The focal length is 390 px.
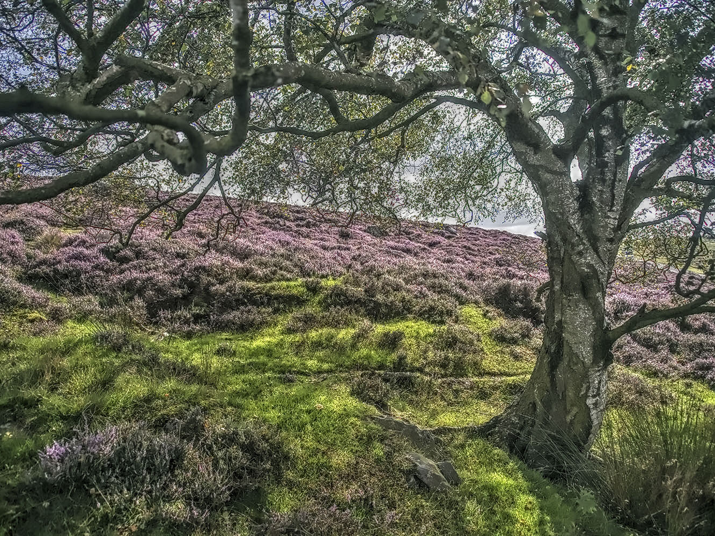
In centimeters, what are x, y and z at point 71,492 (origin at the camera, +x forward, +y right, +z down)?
(391, -295, 232)

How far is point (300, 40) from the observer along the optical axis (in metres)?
6.14

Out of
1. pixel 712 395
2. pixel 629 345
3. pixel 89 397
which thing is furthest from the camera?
pixel 629 345

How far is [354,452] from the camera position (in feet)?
18.5

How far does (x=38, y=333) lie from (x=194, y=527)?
647cm

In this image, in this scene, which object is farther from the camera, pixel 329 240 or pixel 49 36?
pixel 329 240

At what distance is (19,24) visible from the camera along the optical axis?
5.28 meters

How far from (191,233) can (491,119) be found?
1407cm

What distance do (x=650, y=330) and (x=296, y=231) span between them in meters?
16.7

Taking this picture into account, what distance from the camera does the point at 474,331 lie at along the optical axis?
38.0 ft

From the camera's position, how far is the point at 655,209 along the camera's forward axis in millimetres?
9613

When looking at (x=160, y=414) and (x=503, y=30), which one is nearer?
(x=160, y=414)

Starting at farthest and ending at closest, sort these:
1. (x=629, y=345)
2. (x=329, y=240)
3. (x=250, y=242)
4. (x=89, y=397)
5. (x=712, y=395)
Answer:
1. (x=329, y=240)
2. (x=250, y=242)
3. (x=629, y=345)
4. (x=712, y=395)
5. (x=89, y=397)

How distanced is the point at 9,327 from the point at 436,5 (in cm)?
1007

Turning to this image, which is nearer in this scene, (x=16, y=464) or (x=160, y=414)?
(x=16, y=464)

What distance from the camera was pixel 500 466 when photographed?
19.1ft

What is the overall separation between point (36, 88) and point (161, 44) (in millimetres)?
2423

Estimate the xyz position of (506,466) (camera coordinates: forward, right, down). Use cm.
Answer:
(585, 219, 293)

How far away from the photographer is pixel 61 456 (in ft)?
13.7

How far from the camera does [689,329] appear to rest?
15081mm

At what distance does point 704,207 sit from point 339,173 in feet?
17.0

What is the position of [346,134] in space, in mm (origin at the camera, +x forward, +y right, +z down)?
(7876, -237, -2695)

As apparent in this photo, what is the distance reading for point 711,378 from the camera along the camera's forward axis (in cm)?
1110
